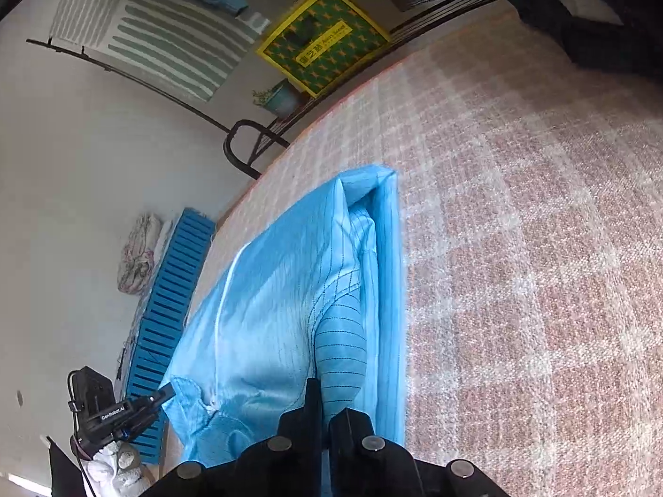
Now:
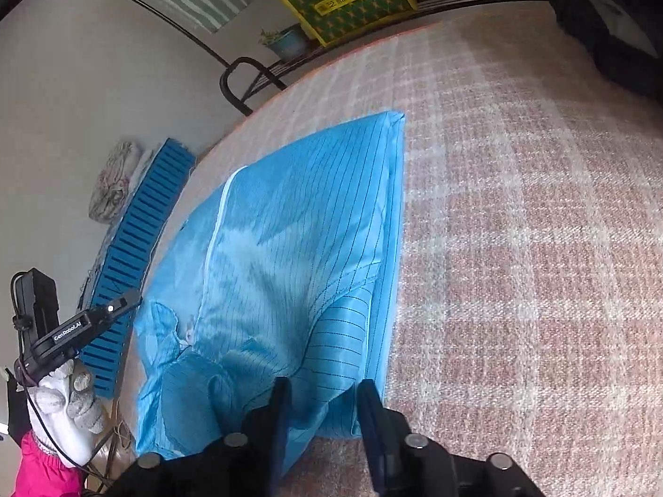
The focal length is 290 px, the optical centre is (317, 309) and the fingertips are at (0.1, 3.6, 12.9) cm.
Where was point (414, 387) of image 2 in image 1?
[433, 457]
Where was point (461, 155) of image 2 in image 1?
[456, 203]
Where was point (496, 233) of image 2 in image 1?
[501, 285]
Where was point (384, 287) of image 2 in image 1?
[390, 350]
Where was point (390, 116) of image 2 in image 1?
[380, 173]
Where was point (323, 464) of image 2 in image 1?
out of view
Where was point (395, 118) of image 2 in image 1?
[385, 174]
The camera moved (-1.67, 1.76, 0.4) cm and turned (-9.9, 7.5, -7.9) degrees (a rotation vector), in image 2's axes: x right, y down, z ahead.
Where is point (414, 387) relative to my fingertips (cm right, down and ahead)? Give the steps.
Same point in image 1: (433, 457)
Lens distortion: too large to triangulate
Depth: about 13.1 cm
Right of the camera: about 4.7 cm
Down from the camera: about 3.8 cm
From the fingertips = (right, down, depth) - fingertips = (4.7, 3.8, 13.1) - (0.1, 3.6, 12.9) = (4.6, 0.2, 0.2) cm
Between the fingers? maybe
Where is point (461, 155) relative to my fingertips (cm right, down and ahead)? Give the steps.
Same point in image 1: (456, 203)
Lens distortion: too large to triangulate
Depth: about 15.3 cm
Right of the camera: about 9.4 cm
Down from the camera: about -10.1 cm
From the fingertips = (right, down, depth) - fingertips = (9.4, -10.1, 15.3) - (0.1, 3.6, 12.9) = (9.3, -13.7, 2.4) cm
Between the fingers? no
